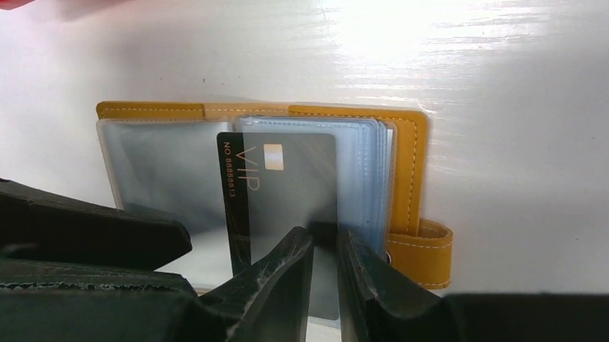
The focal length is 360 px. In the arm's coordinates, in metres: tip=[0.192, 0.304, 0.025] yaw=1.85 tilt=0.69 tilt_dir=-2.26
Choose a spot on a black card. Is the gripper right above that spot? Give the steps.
Black card: pixel (278, 165)
Where the gripper would land: (327, 233)
Gap right in the image ≈ -0.023 m
Gap up in the image ≈ 0.027 m
Image right, in the arm's axes = (cos(yaw), sin(yaw)) = (cos(1.85), sin(1.85)) = (-0.276, 0.961)
Image up, in the arm's axes = (-sin(yaw), cos(yaw)) = (-0.961, -0.276)
Move = gap right * image right + gap up * image up = -0.023 * (-0.276, 0.961) + 0.027 * (-0.961, -0.276) = (-0.020, -0.030) m
Target = tip + move = (0.192, 0.304) + (-0.020, -0.030) = (0.172, 0.274) m
Distance to move = sqrt((-0.020)^2 + (-0.030)^2) = 0.036 m
Lined up (within 0.02 m)? 0.036 >= 0.02, so no
